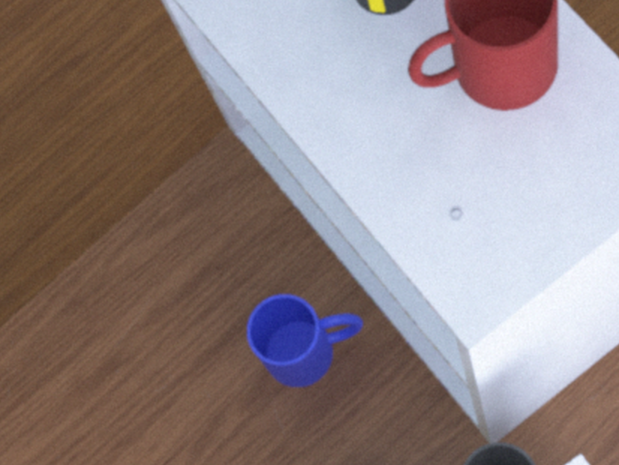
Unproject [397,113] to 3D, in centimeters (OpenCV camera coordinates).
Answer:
(6.7, -9.0, 121.7)

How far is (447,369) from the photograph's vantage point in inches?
59.82

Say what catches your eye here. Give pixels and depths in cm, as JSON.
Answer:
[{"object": "mug", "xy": [293, 335], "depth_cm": 156.6}]

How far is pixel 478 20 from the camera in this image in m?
1.217

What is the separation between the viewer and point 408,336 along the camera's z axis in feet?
5.036

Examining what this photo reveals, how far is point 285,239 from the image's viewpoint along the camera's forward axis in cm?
160.2

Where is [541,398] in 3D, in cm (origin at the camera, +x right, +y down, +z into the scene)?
(21.4, 15.3, 148.3)

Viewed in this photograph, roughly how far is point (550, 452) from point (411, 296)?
24.8 cm

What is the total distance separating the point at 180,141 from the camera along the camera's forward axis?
2.552m

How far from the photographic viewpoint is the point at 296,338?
1.565 m

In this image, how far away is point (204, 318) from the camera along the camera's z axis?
1589mm

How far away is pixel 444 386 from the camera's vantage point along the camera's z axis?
1522 mm
